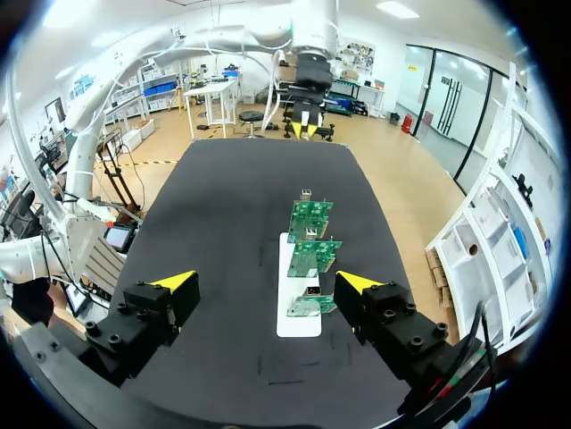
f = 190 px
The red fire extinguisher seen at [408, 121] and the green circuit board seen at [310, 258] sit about four hundred sixty centimetres from each other.
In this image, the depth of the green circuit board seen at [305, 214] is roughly thirty-two centimetres.
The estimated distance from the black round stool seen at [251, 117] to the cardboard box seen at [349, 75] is two hundred eighty-six centimetres.
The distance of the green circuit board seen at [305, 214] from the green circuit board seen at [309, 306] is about fifteen centimetres.
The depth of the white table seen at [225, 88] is one hundred eighty-seven centimetres.
